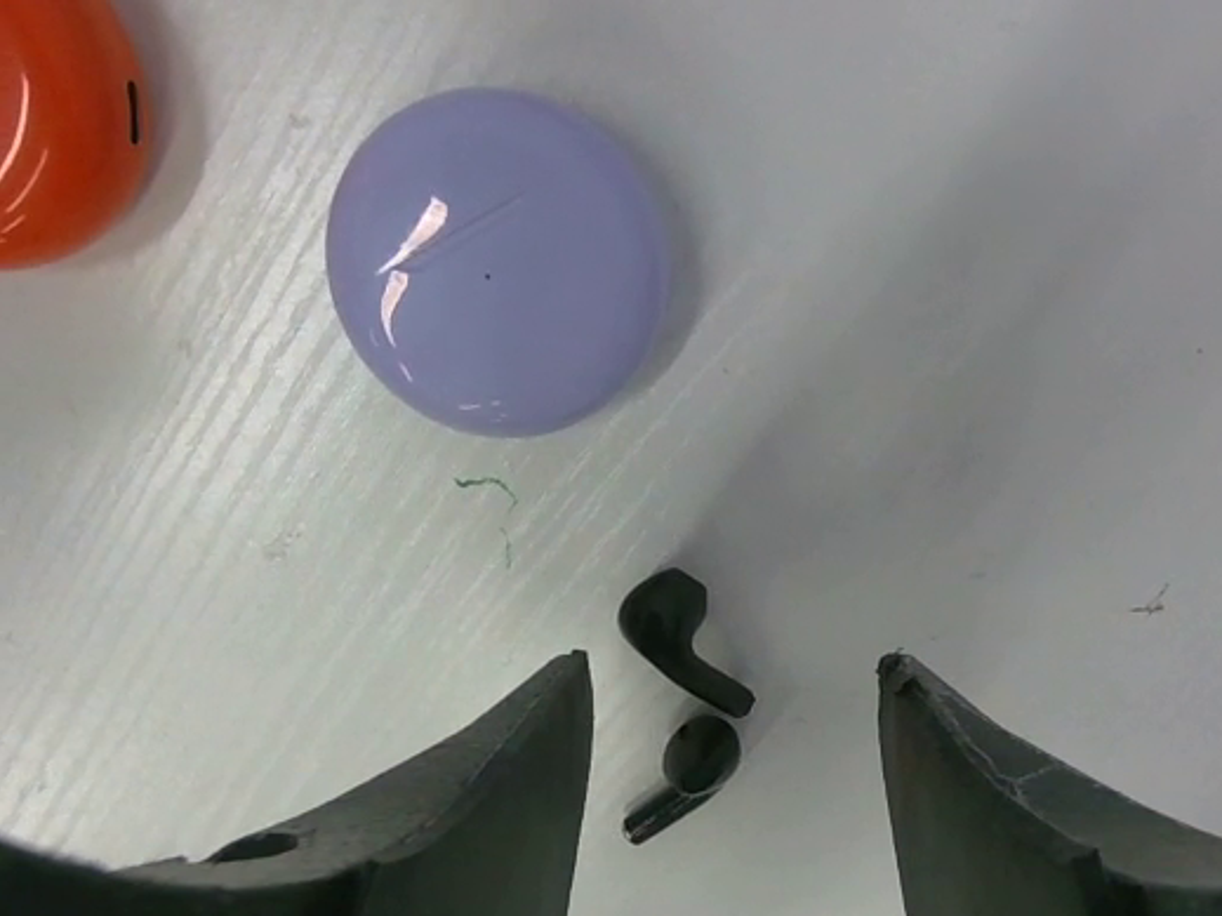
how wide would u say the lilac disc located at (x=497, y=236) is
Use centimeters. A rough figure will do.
Roughly 5 cm.
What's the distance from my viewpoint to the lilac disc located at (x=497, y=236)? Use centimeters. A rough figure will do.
Roughly 13 cm.
